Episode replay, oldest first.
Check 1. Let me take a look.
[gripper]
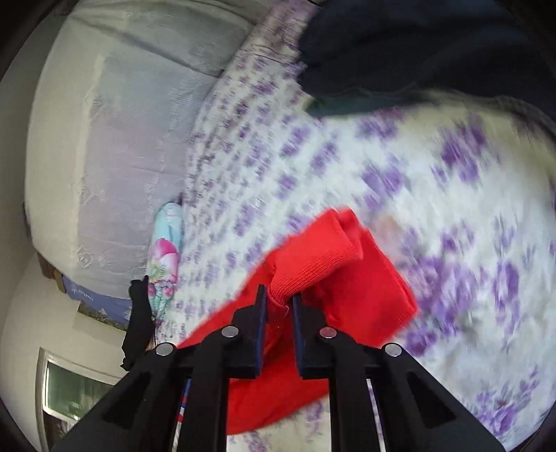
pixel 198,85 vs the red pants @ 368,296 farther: pixel 198,85
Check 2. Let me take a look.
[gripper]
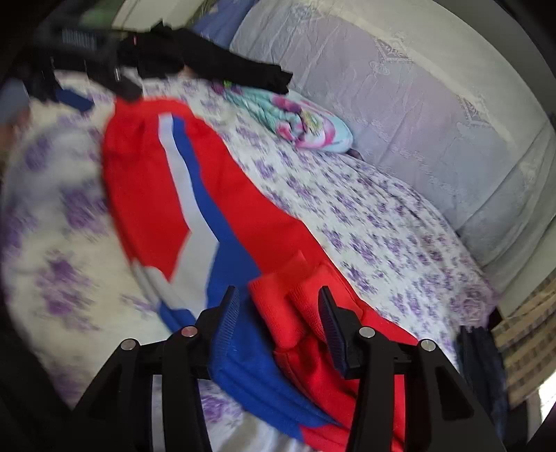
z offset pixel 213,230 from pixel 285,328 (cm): 5.3
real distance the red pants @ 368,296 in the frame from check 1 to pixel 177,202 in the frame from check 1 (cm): 99.0
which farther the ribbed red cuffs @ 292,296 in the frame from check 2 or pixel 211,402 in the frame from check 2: ribbed red cuffs @ 292,296 in the frame from check 2
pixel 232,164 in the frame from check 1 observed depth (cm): 56.0
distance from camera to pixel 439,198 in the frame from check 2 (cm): 66.9
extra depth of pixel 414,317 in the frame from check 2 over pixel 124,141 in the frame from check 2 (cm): 15.5
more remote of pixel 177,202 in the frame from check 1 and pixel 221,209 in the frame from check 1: pixel 177,202 in the frame from check 1
